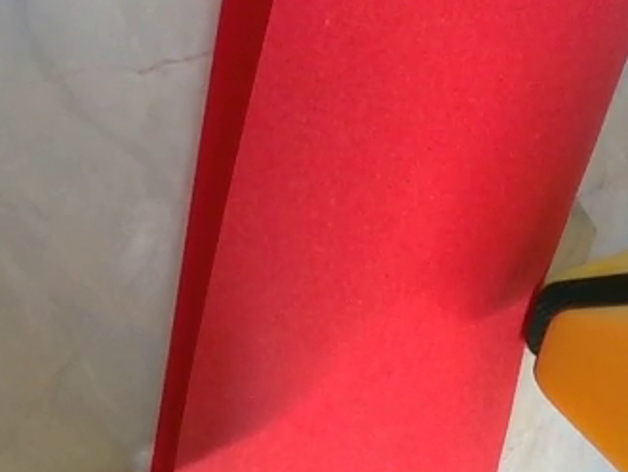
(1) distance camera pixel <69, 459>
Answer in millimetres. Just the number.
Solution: 83
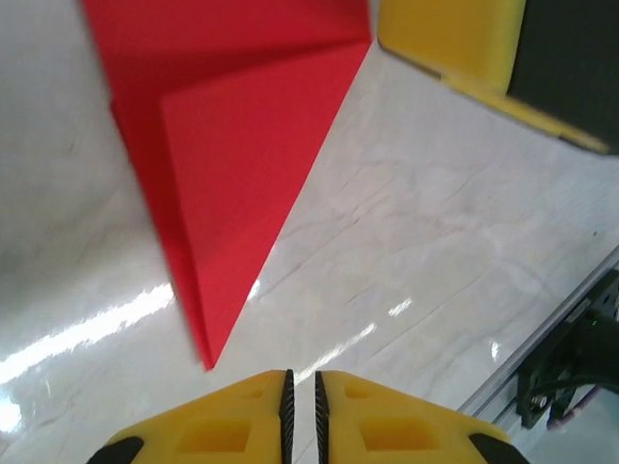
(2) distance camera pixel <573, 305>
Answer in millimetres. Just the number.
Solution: 393
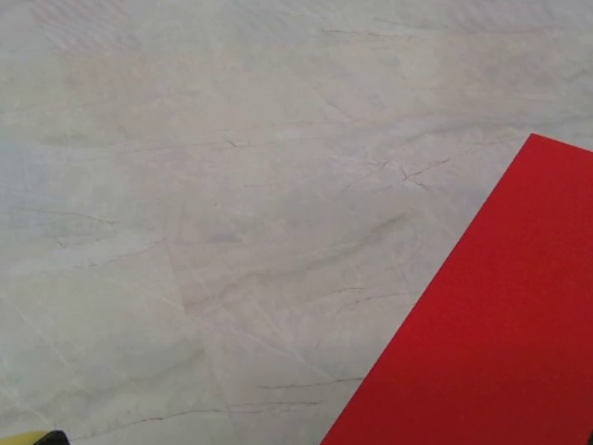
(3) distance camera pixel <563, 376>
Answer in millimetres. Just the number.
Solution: 162
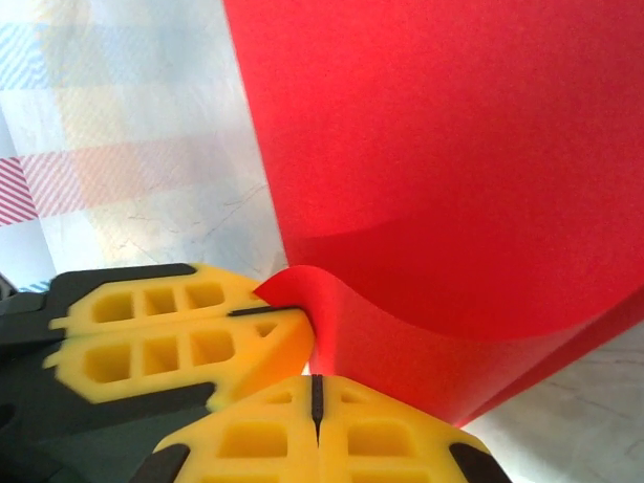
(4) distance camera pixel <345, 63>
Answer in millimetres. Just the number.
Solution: 89
